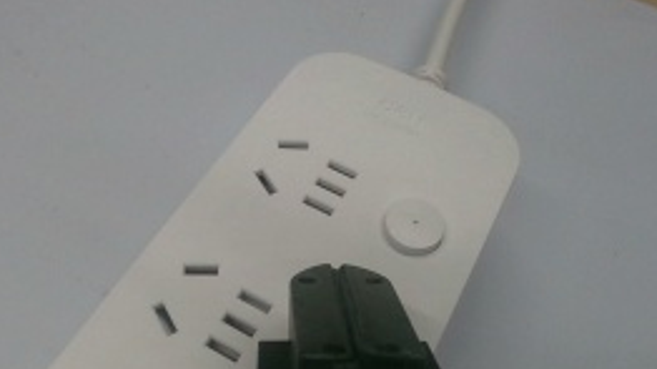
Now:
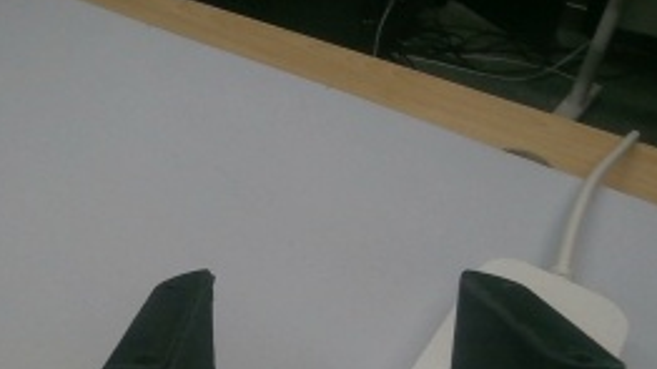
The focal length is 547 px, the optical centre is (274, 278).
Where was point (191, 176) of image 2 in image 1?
out of view
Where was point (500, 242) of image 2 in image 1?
[350, 40]
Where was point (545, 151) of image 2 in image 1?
out of view
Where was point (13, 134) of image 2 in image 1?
out of view
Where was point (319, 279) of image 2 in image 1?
[58, 109]
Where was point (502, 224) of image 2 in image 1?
[357, 14]
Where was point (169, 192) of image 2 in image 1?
out of view
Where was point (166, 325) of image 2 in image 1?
on the gripper
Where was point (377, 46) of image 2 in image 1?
out of view
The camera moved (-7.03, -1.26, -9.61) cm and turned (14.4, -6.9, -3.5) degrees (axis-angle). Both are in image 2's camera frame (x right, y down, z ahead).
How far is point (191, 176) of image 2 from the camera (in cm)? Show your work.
In image 1: out of view, so can't triangulate
Depth ≈ 35.1 cm
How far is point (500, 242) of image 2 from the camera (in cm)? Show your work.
In image 1: (350, 40)
Lens distortion: small
Corrected for the turn = (350, 40) rotated by (-14.4, 6.9, 3.5) degrees = (421, 193)
Disparity in x = 421 - 500 = -79 px
Pixels from centre = 421 - 274 = 147 px
Depth = (focal length · move right - pixels from centre · move ahead) / disparity = (547 · (-7.03) - 147 · (-9.61)) / (-79) = (-3845.41 - (-1412.67)) / (-79) = -2432.74 / (-79) = 30.8 cm
